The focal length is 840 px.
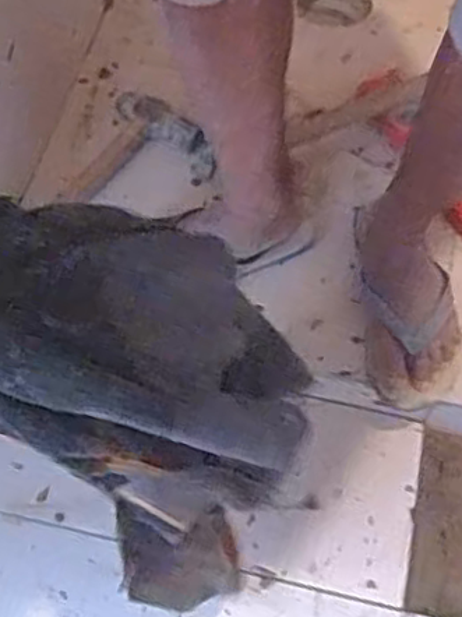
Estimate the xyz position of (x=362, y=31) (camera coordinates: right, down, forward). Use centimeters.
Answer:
(18.9, -40.1, 122.0)

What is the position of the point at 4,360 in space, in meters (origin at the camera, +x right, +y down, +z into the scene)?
(-0.118, 0.027, 0.432)

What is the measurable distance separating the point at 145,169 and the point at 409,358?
0.39m

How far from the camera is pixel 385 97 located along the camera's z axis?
41.19 inches

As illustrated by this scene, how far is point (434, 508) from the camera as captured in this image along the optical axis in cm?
87.2

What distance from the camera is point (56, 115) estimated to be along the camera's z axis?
1040 millimetres

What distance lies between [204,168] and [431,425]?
1.326 feet

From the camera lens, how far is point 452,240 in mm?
957

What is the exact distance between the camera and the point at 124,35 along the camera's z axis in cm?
111.7

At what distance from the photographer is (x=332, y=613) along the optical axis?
809 millimetres

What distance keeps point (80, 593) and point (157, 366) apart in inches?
15.66

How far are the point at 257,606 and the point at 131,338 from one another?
0.41 metres

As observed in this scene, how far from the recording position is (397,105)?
1043mm

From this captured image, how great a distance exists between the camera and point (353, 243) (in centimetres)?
96.2

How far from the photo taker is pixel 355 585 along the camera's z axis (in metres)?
0.82

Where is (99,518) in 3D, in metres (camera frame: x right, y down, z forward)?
(-0.134, 0.214, 0.846)
